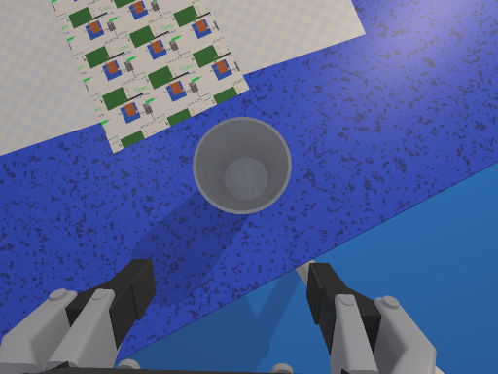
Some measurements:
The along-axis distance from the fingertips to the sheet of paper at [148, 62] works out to 0.263 metres.
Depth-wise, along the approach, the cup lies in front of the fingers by 0.200 metres.
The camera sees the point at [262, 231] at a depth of 0.286 metres.
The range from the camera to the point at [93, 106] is 0.313 metres.
